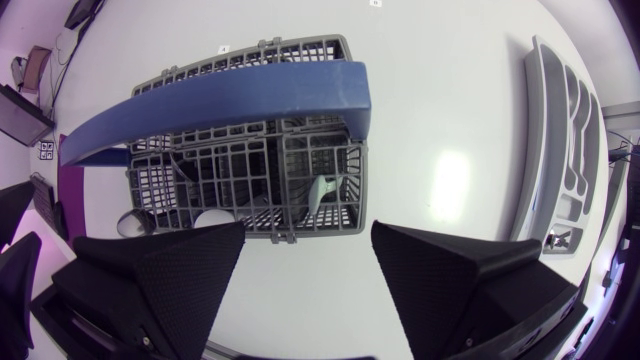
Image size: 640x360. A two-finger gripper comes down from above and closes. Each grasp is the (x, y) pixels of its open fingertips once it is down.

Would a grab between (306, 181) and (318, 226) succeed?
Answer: No

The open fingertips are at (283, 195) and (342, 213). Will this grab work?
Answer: Yes

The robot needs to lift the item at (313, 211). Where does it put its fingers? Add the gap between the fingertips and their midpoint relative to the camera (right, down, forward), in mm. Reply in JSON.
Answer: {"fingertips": [[290, 186], [338, 210]], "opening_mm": 37, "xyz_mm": [2, 20, 155]}

